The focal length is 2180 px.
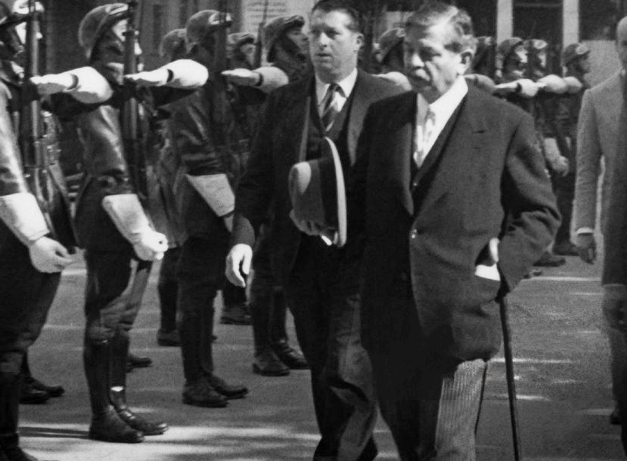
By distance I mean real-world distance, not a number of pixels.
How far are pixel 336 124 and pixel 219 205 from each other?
10.5ft

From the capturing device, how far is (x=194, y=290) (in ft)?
35.9

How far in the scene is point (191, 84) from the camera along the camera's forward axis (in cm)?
1023

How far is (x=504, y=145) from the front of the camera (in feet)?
21.6

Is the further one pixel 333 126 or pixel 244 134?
pixel 244 134

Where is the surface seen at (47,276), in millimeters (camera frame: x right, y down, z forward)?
(-1047, 180, 8559)

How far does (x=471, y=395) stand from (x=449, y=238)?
467 millimetres

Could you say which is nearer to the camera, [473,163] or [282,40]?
[473,163]

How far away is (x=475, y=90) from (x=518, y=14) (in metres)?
25.2

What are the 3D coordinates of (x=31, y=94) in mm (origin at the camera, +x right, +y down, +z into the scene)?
(-1133, -547, 8711)

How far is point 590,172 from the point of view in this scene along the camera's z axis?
29.3 ft

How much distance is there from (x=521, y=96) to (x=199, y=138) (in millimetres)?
8210

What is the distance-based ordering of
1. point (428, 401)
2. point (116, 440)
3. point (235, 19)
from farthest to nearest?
point (235, 19) > point (116, 440) > point (428, 401)

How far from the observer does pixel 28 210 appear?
26.4 ft

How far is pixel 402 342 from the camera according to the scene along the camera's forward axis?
21.6 ft

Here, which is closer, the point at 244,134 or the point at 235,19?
the point at 244,134

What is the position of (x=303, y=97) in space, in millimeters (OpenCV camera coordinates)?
(-37, -514, 8408)

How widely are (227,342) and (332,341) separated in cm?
552

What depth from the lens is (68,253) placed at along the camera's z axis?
875 cm

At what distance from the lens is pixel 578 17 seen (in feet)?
103

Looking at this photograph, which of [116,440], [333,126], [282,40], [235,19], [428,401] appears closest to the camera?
[428,401]

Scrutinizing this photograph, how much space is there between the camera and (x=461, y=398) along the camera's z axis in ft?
21.2

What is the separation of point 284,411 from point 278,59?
11.2 ft
